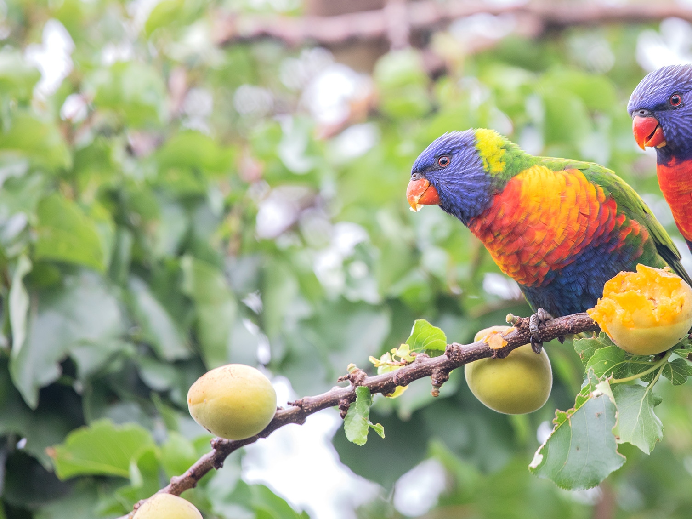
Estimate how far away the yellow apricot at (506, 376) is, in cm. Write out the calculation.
Endpoints: (508, 326), (508, 414)
Actual span ≈ 4.5 cm
Span in the image = 414 − 326 = 88 px
Focal length ≈ 13000 px
Distance from the camera = focal length × actual span / span in the image = 13000 × 4.5 / 88 = 664.8 cm
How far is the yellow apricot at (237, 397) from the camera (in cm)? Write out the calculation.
Endpoints: (187, 401), (276, 402)
Actual span ≈ 4.5 cm
Span in the image = √((276 − 187)² + (402 − 401)²) = 89 px
Distance from the camera = focal length × actual span / span in the image = 13000 × 4.5 / 89 = 657.3 cm
